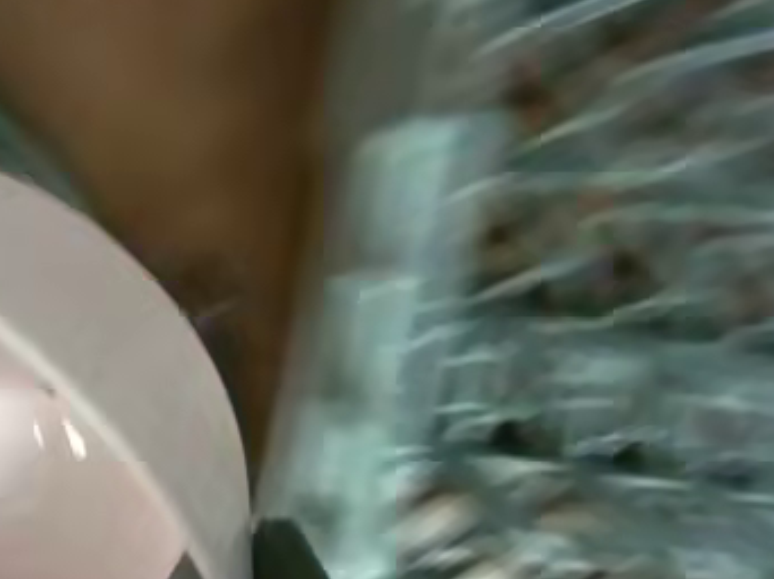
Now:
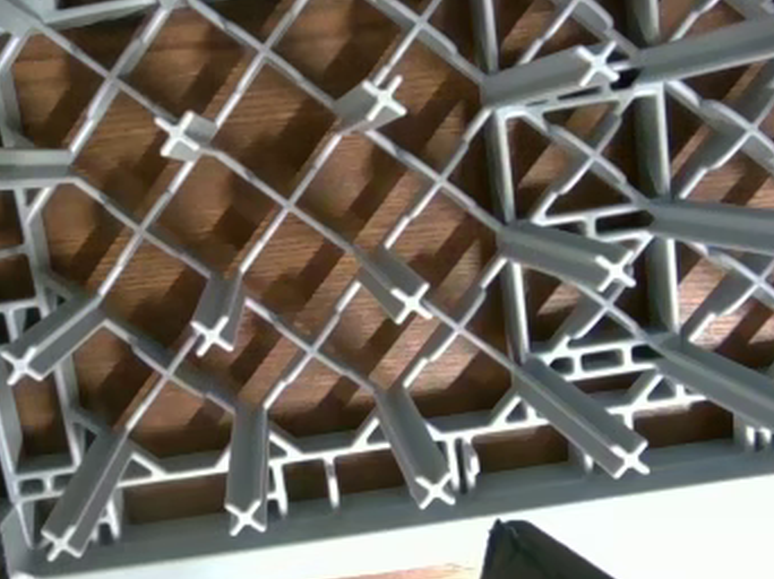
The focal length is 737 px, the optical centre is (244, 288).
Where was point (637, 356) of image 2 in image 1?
out of view
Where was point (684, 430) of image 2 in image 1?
out of view
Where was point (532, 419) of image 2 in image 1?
out of view
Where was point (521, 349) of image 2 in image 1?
out of view
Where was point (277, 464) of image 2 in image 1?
out of view
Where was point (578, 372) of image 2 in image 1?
out of view
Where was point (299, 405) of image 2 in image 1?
out of view
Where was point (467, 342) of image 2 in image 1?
out of view
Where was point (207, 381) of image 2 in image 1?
out of view
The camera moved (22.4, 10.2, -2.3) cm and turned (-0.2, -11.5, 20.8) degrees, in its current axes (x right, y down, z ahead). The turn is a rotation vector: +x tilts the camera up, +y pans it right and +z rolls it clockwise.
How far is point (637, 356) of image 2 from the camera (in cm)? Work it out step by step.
Match in image 1: out of view, so can't triangulate
Depth by eye ~ 28.0 cm
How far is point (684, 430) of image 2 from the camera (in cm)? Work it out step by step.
Match in image 1: out of view, so can't triangulate
Depth by eye ~ 29.2 cm
